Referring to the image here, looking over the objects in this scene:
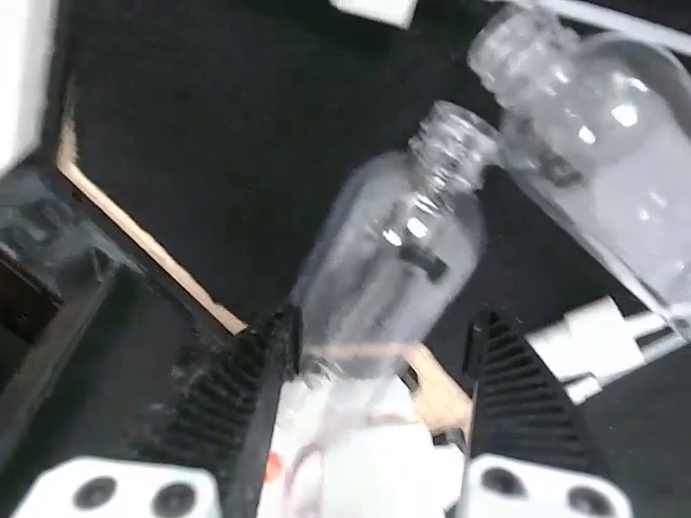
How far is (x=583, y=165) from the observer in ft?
0.377

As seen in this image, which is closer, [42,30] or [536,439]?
[536,439]

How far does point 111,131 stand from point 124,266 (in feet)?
0.156

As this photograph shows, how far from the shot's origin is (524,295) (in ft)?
0.581

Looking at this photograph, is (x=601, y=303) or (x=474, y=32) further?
(x=601, y=303)

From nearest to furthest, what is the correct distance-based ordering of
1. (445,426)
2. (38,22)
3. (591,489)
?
(591,489) → (38,22) → (445,426)

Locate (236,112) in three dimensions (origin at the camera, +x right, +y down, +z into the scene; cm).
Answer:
(-2.9, -4.0, 13.9)

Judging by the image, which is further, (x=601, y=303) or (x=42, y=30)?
(x=601, y=303)

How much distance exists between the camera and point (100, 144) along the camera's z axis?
0.146 meters

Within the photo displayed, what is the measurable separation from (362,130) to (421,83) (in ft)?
0.068

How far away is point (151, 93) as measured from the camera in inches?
5.37

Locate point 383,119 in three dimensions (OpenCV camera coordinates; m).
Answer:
(0.013, -0.038, 0.139)

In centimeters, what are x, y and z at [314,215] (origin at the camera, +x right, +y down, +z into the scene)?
(-0.8, -1.3, 15.8)

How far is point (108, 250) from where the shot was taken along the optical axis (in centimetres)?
16.5

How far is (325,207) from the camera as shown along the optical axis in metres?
0.157

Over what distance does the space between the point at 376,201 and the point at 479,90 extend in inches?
1.61

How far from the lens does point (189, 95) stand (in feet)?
0.448

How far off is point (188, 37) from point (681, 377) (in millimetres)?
220

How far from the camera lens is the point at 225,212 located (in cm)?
15.9

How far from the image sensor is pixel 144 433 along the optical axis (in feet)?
0.283

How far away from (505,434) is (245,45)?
110 millimetres

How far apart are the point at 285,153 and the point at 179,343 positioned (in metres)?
0.091

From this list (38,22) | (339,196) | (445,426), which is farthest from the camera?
(445,426)
